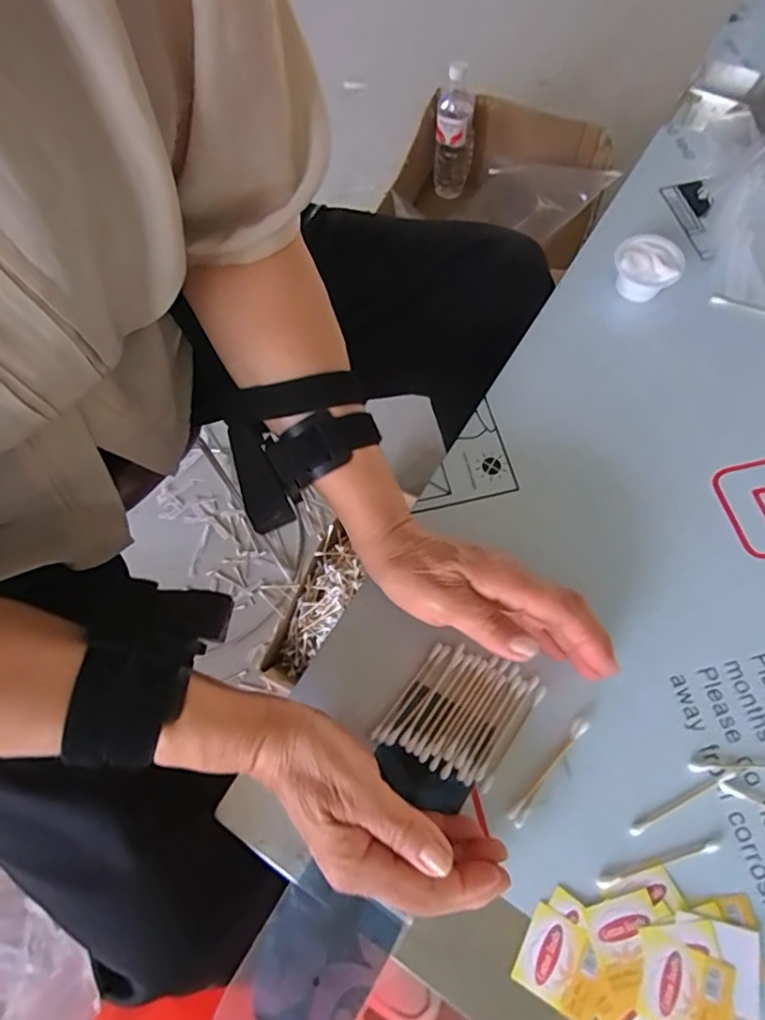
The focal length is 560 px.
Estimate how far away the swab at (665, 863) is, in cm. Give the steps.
Edge pixels: (597, 887), (721, 844)
True size: about 7.4 cm
Apparent size = sqrt((721 - 597)^2 + (887 - 844)^2) = 131 px
Distance = focal length * true size / apparent size = 560 * 7.4 / 131 = 31.6 cm
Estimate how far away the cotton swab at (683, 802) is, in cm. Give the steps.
Edge pixels: (628, 833), (728, 773)
True size: about 6.8 cm
Apparent size = sqrt((728 - 628)^2 + (833 - 773)^2) = 117 px
Distance = focal length * true size / apparent size = 560 * 6.8 / 117 = 32.5 cm
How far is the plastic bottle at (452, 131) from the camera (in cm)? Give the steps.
Edge pixels: (455, 61), (451, 200)
True size: about 27.1 cm
Apparent size = sqrt((455 - 451)^2 + (200 - 61)^2) = 139 px
Distance = focal length * true size / apparent size = 560 * 27.1 / 139 = 109.2 cm
